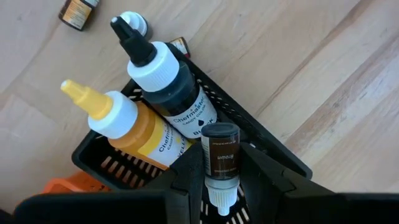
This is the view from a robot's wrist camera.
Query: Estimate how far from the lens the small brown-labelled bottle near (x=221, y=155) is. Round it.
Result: Roughly 3 inches from the viewpoint.
